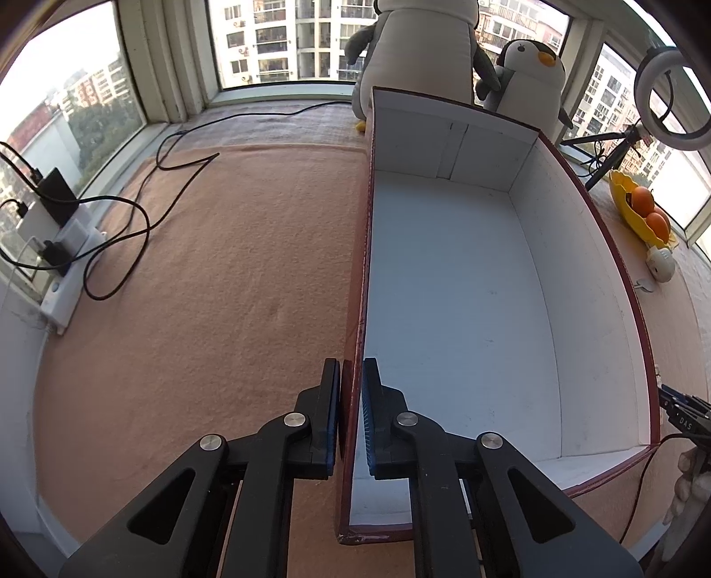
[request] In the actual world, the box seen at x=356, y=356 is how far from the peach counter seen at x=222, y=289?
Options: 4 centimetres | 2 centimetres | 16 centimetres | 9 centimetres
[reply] 16 centimetres
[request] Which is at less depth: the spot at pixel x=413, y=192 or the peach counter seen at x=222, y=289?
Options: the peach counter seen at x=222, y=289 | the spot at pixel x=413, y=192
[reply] the peach counter seen at x=222, y=289
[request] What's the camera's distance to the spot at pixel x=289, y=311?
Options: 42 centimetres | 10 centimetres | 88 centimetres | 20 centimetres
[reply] 20 centimetres
